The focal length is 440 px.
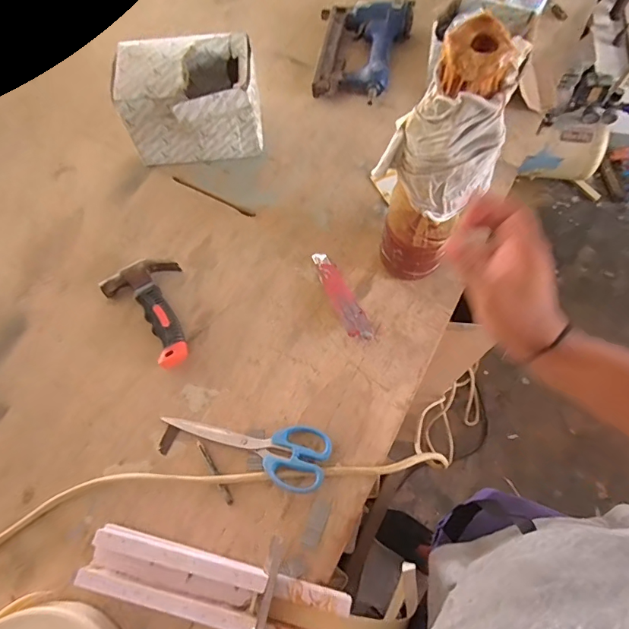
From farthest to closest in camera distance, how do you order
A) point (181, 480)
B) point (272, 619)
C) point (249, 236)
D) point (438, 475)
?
point (438, 475)
point (249, 236)
point (181, 480)
point (272, 619)

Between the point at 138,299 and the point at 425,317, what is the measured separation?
386 mm

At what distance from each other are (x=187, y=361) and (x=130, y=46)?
0.460m

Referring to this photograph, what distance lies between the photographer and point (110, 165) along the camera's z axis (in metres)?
0.707

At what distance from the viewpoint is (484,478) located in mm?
1276

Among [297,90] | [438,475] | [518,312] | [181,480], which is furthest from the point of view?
[438,475]

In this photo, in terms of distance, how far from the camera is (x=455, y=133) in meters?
0.375

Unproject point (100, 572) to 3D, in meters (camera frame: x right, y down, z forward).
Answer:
(-0.219, 0.265, 0.450)

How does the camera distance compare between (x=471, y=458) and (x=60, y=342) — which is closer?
(x=60, y=342)

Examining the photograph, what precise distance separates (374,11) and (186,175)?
443 mm

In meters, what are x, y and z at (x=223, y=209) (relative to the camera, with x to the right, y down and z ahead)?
(-0.139, -0.162, 0.674)

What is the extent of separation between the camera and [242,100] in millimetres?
590

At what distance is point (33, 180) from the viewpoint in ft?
2.287

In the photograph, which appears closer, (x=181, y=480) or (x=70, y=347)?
(x=181, y=480)

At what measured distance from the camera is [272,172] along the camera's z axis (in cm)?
68.9

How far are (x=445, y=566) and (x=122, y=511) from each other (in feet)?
1.176

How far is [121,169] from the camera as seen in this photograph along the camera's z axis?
705 mm

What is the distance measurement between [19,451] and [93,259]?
269 mm

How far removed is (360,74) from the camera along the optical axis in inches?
28.94

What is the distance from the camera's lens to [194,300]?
0.608m

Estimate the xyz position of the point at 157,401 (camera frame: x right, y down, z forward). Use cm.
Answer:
(-19.8, 11.0, 55.5)

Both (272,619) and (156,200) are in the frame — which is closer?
(272,619)

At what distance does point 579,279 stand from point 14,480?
165.3 cm
